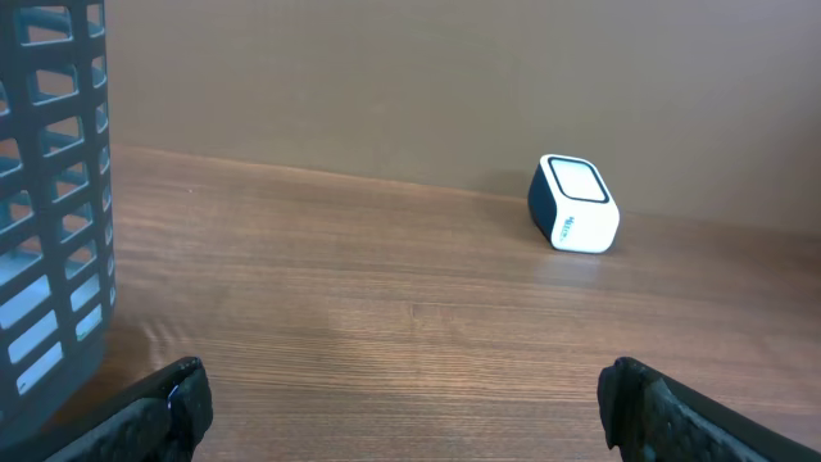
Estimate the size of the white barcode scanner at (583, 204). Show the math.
True size: about 11.5 cm
Edges: (529, 198), (617, 209)
Apparent size = sqrt((617 - 529)^2 + (209 - 198)^2) = 89 px
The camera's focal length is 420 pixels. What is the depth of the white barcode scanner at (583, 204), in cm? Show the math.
Distance from the camera = focal length * true size / apparent size = 420 * 11.5 / 89 = 54.3 cm
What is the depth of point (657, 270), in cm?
53.8
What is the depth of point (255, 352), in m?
0.313
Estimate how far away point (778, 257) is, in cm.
64.7
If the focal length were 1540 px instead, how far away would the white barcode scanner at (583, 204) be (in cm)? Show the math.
Distance from the camera = focal length * true size / apparent size = 1540 * 11.5 / 89 = 199.0 cm
